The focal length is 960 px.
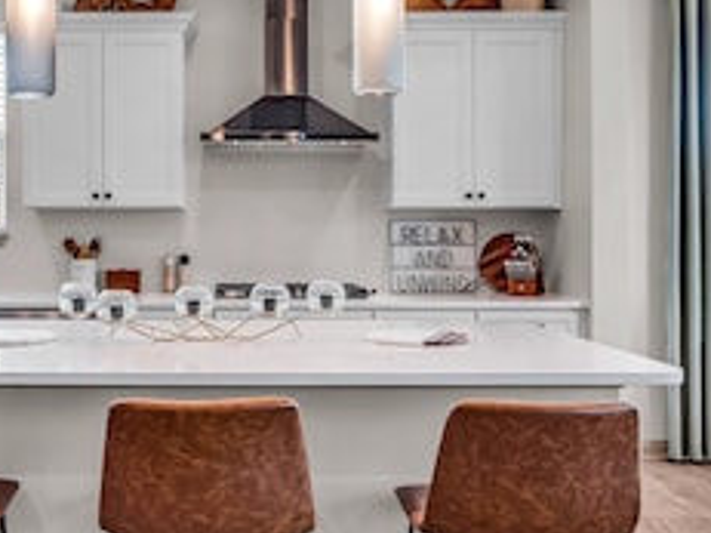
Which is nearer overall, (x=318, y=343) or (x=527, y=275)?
(x=318, y=343)

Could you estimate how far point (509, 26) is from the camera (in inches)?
200

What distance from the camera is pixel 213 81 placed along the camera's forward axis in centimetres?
522

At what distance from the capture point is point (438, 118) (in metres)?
5.09

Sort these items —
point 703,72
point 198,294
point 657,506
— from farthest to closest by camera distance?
point 703,72
point 657,506
point 198,294

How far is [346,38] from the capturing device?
5320 mm

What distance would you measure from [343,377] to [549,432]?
47 centimetres

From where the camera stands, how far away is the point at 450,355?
2.59m

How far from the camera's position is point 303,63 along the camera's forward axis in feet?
16.5

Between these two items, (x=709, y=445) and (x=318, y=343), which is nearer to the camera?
(x=318, y=343)

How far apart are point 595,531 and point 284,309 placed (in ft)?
3.98

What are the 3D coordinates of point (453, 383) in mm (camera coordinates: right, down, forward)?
(216, 268, 2267)

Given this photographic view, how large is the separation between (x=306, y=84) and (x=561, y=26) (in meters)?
1.35

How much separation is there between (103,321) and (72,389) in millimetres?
576

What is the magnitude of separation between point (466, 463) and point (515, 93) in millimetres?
3393

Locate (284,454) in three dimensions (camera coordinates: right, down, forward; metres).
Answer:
(-0.16, 0.39, 2.02)

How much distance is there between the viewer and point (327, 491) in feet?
8.12

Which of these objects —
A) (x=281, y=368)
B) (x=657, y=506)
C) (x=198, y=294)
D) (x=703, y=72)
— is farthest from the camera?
(x=703, y=72)

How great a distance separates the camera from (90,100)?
190 inches

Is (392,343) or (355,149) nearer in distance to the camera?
(392,343)

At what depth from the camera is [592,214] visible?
4.85 metres

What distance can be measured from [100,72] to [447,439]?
344cm

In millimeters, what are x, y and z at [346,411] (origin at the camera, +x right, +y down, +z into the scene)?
(-34, 368, 2474)
